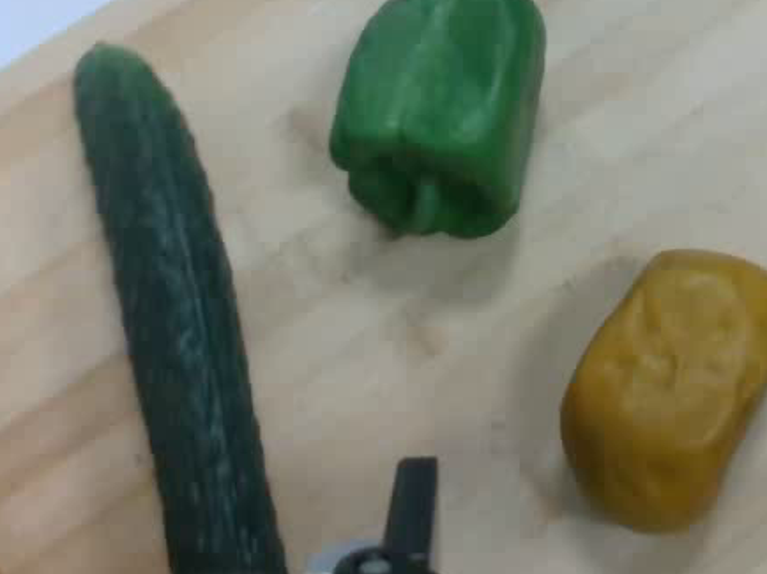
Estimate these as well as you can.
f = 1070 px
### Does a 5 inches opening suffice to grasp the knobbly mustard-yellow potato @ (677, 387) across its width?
Yes

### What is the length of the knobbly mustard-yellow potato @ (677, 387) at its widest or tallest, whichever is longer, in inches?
3.7 inches

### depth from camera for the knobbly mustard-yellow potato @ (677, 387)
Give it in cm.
32.7 centimeters

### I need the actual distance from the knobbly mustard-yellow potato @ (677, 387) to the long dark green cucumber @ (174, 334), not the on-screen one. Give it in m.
0.169 meters

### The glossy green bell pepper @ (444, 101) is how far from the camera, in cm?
35.0 centimeters

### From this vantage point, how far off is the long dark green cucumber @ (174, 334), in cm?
36.3 centimeters

